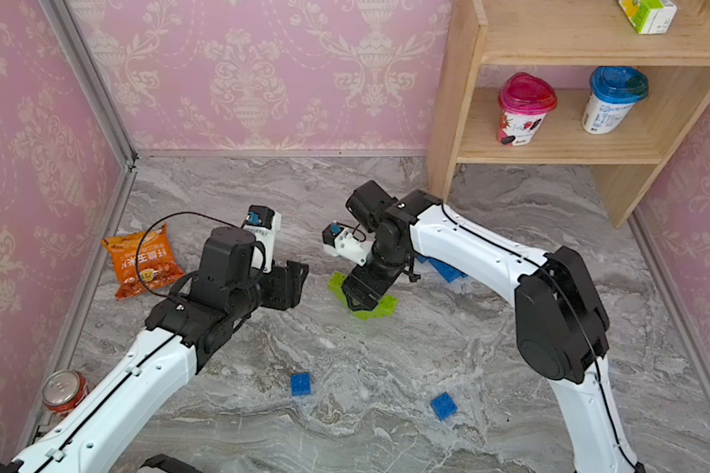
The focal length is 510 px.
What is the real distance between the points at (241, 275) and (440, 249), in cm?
25.7
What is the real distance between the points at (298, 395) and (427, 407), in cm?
21.9
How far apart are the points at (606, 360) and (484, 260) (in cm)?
18.4
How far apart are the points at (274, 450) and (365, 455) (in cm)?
14.6
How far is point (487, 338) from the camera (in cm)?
93.7
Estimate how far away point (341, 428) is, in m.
0.837
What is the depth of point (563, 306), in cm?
59.3
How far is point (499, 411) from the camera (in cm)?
85.4
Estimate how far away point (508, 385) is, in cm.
88.0
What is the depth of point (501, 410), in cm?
85.4
